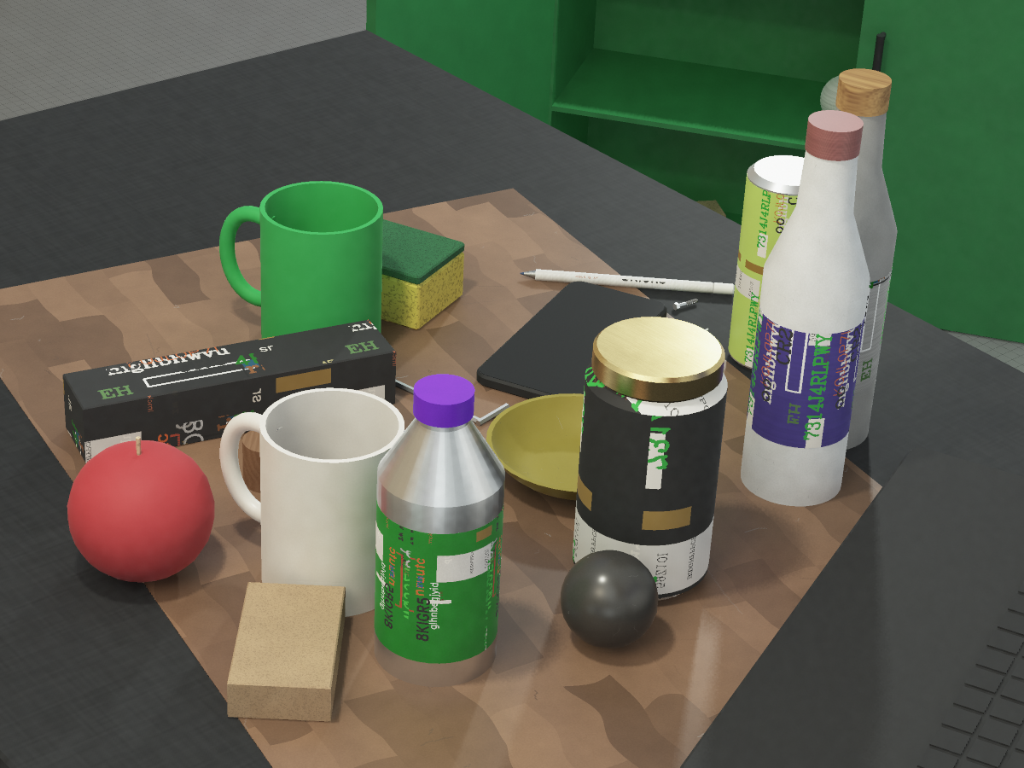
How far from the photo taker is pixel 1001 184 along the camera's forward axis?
2956 mm

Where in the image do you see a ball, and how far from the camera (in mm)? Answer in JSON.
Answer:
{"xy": [609, 599], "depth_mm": 1169}

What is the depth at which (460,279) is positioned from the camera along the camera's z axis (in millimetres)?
1524

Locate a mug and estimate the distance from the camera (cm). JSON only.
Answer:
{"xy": [311, 262], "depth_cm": 139.2}

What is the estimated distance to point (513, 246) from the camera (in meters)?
1.605

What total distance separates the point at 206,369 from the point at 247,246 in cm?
24.4

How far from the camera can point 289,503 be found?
1.183 meters

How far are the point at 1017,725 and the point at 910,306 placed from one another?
1.975 meters

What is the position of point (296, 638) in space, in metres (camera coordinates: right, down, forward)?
(-0.110, 0.130, 1.159)

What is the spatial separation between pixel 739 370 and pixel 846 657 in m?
0.321

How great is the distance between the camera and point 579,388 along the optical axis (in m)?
1.419

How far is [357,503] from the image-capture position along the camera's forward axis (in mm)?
1180

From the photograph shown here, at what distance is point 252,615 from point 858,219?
420mm

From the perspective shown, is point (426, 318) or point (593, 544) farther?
point (426, 318)

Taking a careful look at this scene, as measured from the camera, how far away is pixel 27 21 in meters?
3.903

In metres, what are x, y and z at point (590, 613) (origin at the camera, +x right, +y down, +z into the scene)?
(0.041, 0.119, 1.172)

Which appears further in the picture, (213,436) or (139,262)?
(139,262)

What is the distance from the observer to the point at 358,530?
1189 millimetres

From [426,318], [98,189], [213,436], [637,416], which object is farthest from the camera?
[98,189]
